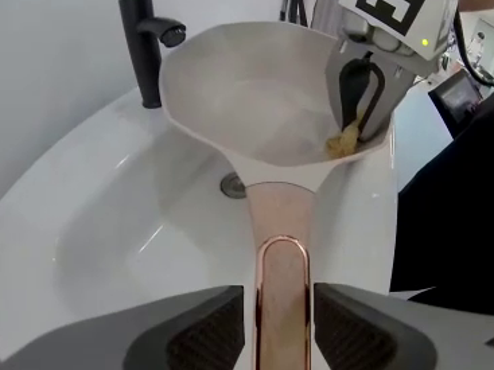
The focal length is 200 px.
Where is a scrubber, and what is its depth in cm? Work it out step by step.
Pixel: (345, 140)
Opposite edges: (329, 155), (358, 133)
Apparent size = sqrt((358 - 329)^2 + (155 - 133)^2) = 36 px
Real size ≈ 4.3 cm
Depth = focal length * real size / apparent size = 200 * 4.3 / 36 = 23.9 cm
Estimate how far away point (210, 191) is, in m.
0.316
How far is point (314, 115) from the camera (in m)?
0.320
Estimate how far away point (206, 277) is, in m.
0.236
